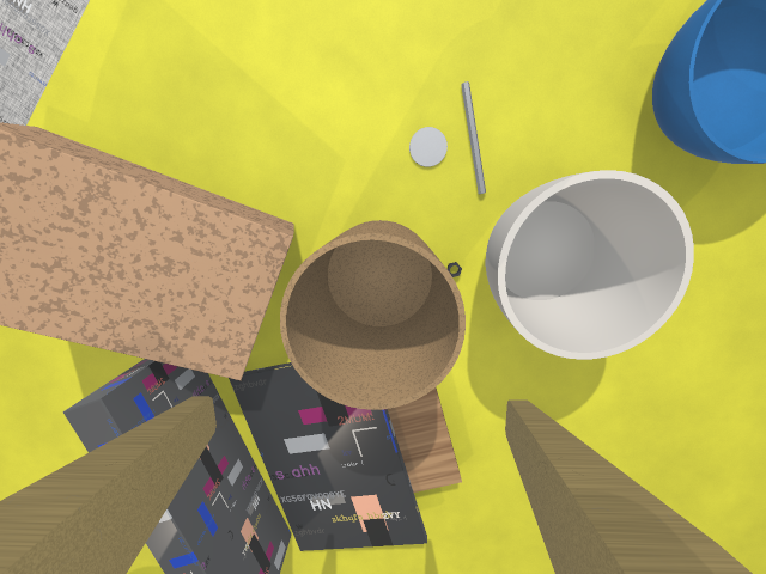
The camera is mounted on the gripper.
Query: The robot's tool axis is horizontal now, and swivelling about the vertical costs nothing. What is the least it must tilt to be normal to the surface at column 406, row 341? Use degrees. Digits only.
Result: 1
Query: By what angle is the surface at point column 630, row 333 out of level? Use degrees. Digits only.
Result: 88
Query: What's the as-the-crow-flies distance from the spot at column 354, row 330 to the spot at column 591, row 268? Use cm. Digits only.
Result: 17.2
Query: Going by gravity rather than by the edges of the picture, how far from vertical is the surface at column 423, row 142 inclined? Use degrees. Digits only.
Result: 90
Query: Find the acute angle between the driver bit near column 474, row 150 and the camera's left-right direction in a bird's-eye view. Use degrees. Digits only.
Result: 77
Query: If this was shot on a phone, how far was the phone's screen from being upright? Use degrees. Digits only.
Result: 76
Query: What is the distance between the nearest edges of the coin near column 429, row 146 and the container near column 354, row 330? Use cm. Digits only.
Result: 4.2
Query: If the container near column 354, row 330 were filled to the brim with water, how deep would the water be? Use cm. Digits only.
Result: 10.7
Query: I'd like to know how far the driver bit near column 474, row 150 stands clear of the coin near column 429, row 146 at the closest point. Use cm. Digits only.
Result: 1.5
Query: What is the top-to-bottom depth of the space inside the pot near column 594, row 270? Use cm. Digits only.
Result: 6.7
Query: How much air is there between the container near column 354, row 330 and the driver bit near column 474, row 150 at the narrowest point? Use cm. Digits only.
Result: 5.0
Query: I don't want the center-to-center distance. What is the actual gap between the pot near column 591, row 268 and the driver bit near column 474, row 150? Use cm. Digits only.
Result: 2.0
